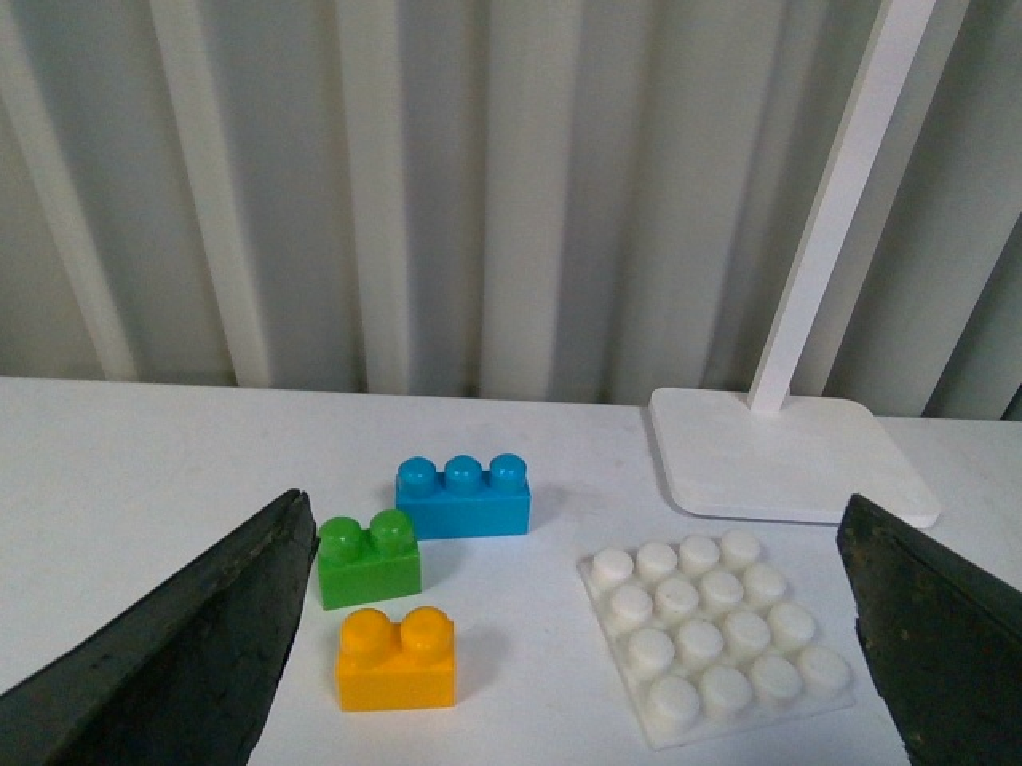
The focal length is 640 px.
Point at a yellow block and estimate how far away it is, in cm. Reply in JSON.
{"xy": [395, 666], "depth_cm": 33.9}
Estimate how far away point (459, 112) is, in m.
0.560
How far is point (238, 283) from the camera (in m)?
0.609
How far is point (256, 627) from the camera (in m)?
0.081
